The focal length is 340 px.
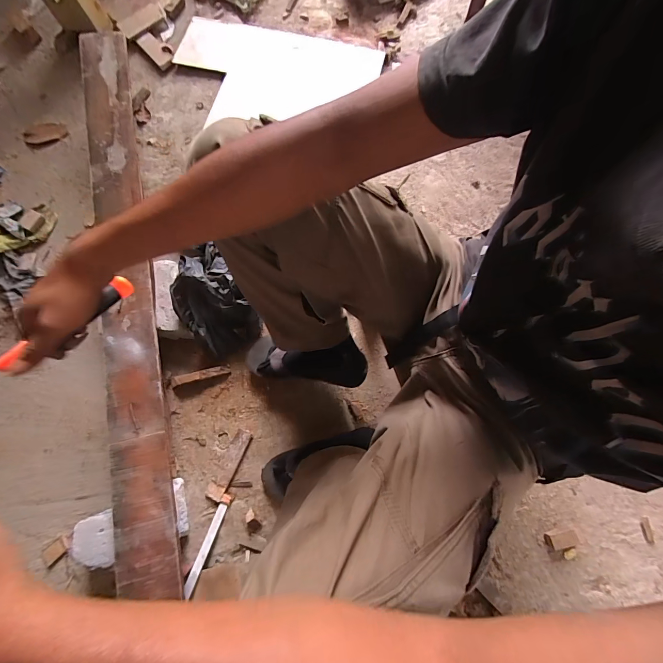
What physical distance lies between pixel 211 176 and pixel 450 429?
36.9 centimetres

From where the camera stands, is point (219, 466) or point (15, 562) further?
point (219, 466)

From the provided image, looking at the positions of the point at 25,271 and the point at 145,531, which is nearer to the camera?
the point at 145,531

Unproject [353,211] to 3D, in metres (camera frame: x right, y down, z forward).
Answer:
(0.026, -0.140, 0.390)

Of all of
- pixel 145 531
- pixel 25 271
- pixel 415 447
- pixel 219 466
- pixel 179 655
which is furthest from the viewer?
pixel 25 271

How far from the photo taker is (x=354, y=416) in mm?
785

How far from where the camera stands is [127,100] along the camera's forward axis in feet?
2.793

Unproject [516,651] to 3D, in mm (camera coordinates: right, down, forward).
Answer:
(94, 163, 171)

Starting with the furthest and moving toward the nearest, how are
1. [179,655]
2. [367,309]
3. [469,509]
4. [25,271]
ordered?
[25,271] → [367,309] → [469,509] → [179,655]

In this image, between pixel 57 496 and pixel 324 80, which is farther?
pixel 324 80

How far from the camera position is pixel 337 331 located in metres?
0.590

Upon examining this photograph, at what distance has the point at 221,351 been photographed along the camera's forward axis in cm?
78.3

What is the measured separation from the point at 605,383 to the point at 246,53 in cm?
123.7

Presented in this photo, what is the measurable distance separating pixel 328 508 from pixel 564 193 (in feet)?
1.102

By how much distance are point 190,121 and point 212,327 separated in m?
0.640

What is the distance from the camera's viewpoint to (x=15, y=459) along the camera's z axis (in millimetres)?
779

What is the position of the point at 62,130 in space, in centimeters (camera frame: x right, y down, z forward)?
(-77.2, -57.6, 96.4)

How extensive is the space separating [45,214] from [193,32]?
0.685 m

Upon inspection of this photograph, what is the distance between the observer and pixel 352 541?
275mm

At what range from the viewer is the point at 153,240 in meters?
0.318

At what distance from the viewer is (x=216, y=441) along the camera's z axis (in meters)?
0.767

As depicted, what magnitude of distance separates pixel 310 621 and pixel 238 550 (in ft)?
2.030

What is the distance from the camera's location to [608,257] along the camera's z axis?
19.6 centimetres
